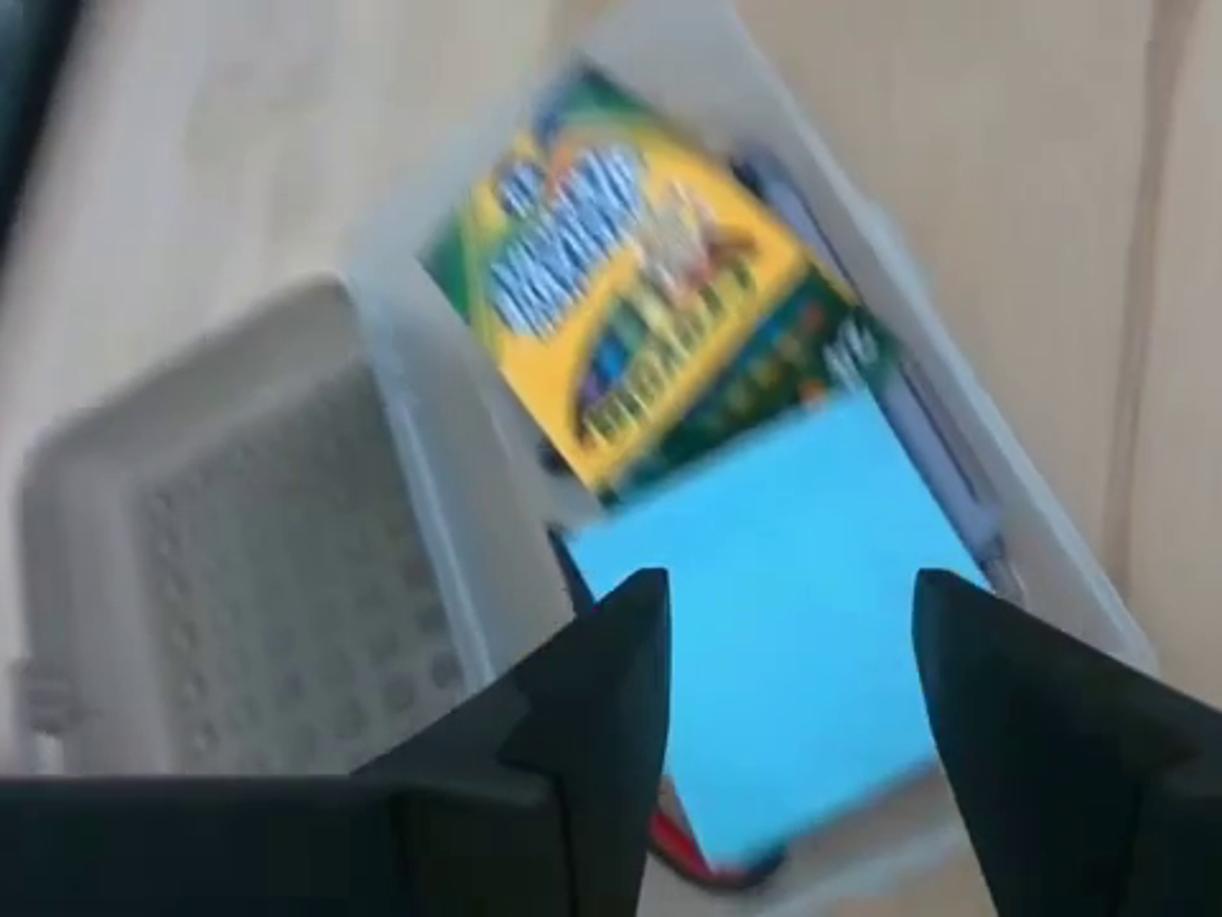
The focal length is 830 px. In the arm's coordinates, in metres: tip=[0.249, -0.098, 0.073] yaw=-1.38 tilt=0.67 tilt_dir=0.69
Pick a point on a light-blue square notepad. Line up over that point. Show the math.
Light-blue square notepad: at (808, 599)
Where the gripper would land: (878, 624)
Offset right in the picture ≈ -0.014 m
Offset up in the picture ≈ 0.005 m
Picture right, in the arm's axes = (cos(yaw), sin(yaw)) = (cos(-1.38), sin(-1.38)) = (0.190, -0.982)
Picture up, in the arm's axes = (-sin(yaw), cos(yaw)) = (0.982, 0.190)
Move = offset right × picture right + offset up × picture up = -0.014 × (0.190, -0.982) + 0.005 × (0.982, 0.190) = (0.002, 0.015) m
Target = tip + move = (0.249, -0.098) + (0.002, 0.015) = (0.251, -0.083) m
Length of the move = √(0.002² + 0.015²) = 0.015 m
Lined up already (within 0.02 m)? 0.015 < 0.02, so yes
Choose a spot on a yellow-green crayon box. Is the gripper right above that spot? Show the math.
Yellow-green crayon box: at (627, 301)
Where the gripper would land: (878, 624)
Offset right in the picture ≈ -0.052 m
Offset up in the picture ≈ 0.073 m
Picture right, in the arm's axes = (cos(yaw), sin(yaw)) = (cos(-1.38), sin(-1.38)) = (0.190, -0.982)
Picture up, in the arm's axes = (-sin(yaw), cos(yaw)) = (0.982, 0.190)
Move = offset right × picture right + offset up × picture up = -0.052 × (0.190, -0.982) + 0.073 × (0.982, 0.190) = (0.062, 0.065) m
Target = tip + move = (0.249, -0.098) + (0.062, 0.065) = (0.311, -0.033) m
Length of the move = √(0.062² + 0.065²) = 0.090 m
Lined up (within 0.02 m)? 0.090 ≥ 0.02, so no
